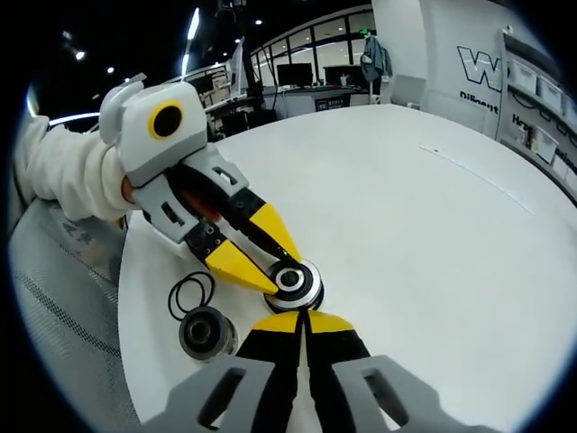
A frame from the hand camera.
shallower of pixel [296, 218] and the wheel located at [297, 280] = The wheel located at [297, 280]
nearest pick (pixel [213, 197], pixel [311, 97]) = Pixel [213, 197]
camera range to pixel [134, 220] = 10.1 inches
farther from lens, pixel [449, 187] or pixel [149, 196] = Pixel [449, 187]
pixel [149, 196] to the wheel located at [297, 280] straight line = 4.6 inches
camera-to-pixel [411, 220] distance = 6.8 inches
